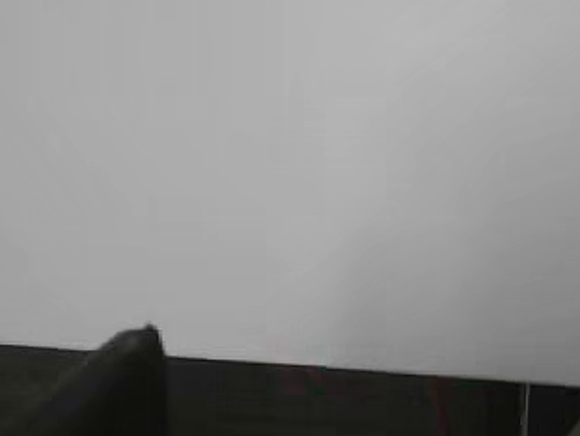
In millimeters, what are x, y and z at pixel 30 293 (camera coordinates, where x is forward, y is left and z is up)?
(285, 76, -22)

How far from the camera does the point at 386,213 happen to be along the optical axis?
0.269 m

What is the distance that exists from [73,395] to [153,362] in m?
0.017

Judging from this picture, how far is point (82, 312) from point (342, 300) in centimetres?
7.7

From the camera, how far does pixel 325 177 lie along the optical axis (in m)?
0.270

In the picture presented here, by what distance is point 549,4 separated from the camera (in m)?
0.255

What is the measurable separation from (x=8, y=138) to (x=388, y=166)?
0.112 meters

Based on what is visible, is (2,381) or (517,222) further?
(2,381)

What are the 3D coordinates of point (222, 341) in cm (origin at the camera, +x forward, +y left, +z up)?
(28.0, 2.0, -3.7)

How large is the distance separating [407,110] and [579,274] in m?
0.070

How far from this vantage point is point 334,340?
276 mm

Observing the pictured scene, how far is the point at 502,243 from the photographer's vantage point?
26.6 centimetres

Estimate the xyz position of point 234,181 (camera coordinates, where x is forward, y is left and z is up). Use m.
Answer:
(0.274, 0.016, 0.011)

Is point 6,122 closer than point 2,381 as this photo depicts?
Yes

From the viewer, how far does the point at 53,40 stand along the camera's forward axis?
0.275m

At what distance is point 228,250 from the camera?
0.276 meters

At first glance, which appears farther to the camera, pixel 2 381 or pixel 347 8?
pixel 2 381

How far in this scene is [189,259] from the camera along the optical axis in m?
0.278

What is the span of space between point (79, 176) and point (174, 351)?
0.194 feet

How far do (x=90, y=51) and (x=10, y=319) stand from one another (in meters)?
0.083

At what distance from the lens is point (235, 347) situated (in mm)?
280
